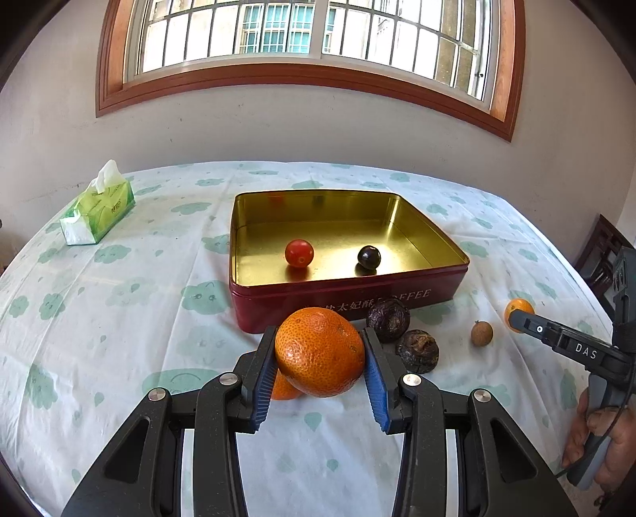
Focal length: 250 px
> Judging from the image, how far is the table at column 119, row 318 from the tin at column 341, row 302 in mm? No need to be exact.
217
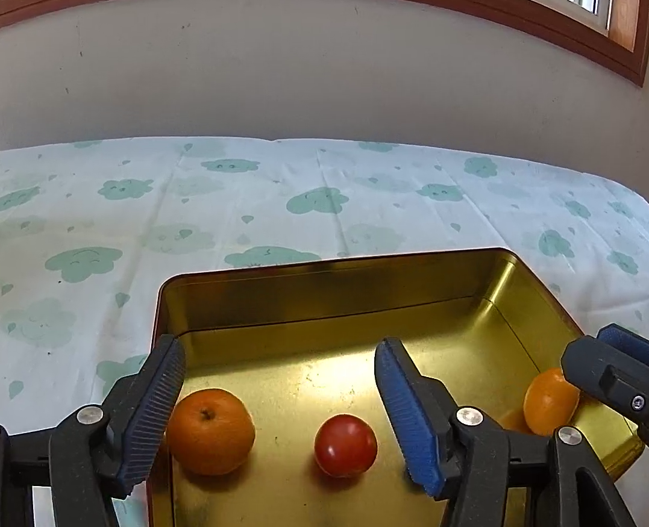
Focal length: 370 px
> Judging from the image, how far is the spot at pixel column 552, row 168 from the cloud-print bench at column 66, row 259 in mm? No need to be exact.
703
